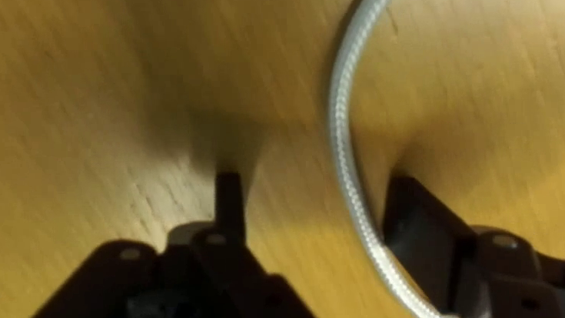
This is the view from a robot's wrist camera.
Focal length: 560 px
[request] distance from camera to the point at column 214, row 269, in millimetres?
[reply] Approximately 113 mm.
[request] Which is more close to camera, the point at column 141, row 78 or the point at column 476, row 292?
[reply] The point at column 476, row 292 is nearer.
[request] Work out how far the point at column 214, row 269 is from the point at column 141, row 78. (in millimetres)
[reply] They're about 67 mm apart.
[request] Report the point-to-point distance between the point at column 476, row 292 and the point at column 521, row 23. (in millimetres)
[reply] Straight line: 85 mm.
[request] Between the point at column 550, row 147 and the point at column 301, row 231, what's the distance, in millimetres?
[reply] The distance is about 76 mm.
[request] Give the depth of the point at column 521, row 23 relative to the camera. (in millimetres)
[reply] 157 mm from the camera.
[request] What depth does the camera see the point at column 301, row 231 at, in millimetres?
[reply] That's 181 mm.
